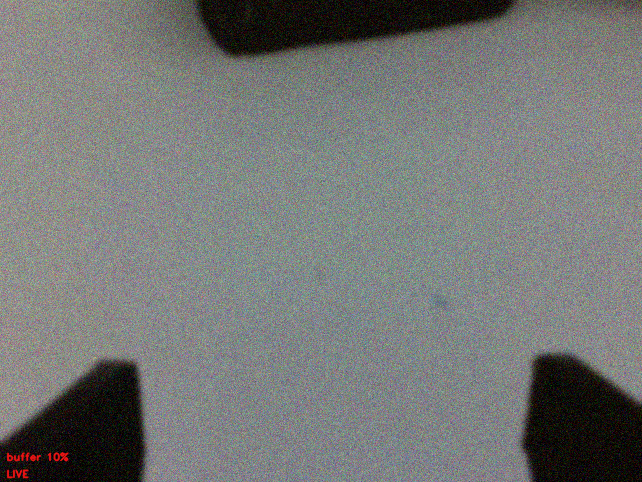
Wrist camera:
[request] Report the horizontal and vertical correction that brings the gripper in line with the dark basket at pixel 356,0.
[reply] 1.1 inches right, 0.7 inches up
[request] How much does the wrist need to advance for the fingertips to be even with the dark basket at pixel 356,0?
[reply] 16.6 inches
